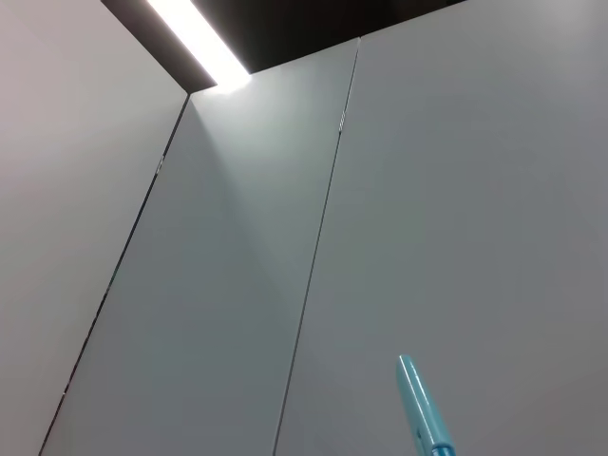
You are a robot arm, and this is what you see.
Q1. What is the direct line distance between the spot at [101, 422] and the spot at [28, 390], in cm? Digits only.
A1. 12.3

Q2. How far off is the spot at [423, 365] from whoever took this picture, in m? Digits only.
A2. 0.605

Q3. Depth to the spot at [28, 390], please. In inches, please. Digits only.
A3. 32.5

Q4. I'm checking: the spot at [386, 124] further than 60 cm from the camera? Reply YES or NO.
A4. YES

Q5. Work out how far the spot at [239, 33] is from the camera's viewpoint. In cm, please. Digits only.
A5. 258.7

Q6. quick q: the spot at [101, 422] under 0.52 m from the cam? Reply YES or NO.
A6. NO

